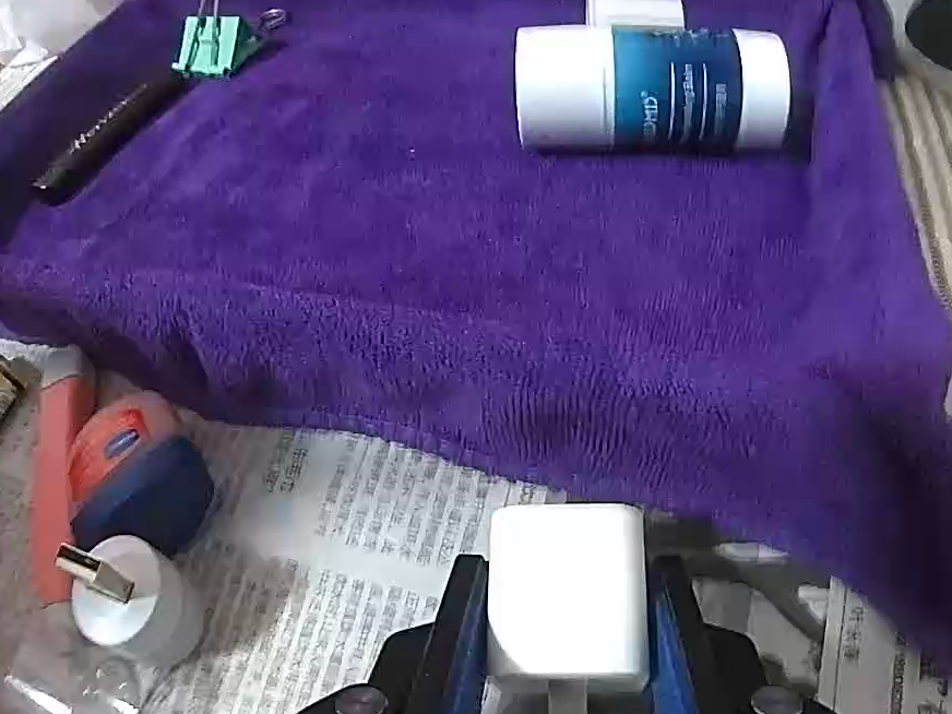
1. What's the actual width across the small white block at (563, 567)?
Around 2.5 cm, I'd say.
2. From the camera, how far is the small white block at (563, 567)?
Maybe 10.5 cm.
